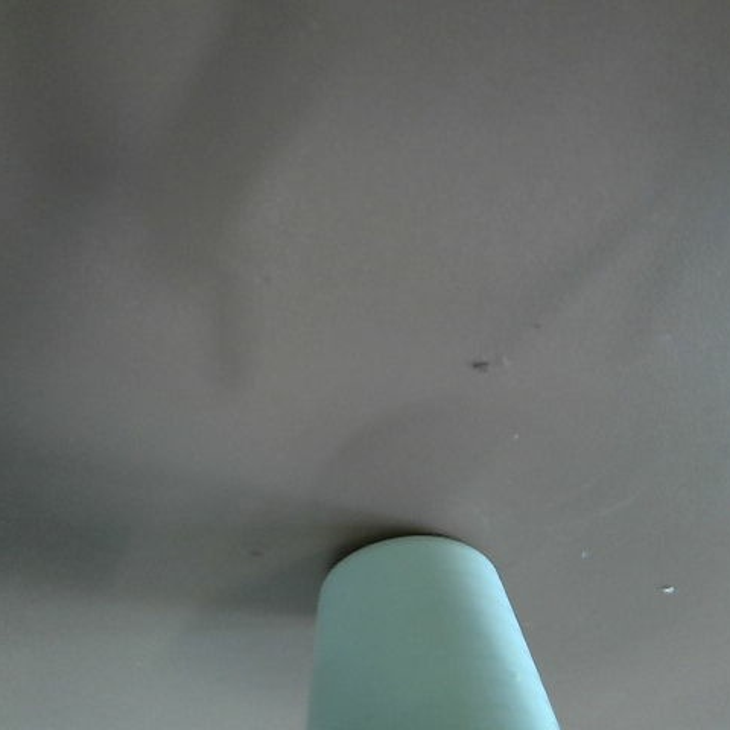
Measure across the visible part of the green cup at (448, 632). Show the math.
Physical size ≈ 5.7 cm
Edge pixels: (317, 632), (520, 632)
Size in the image = 520 - 317 = 203 px
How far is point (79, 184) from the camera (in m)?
0.133
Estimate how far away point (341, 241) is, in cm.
14.5
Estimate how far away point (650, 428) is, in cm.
19.2
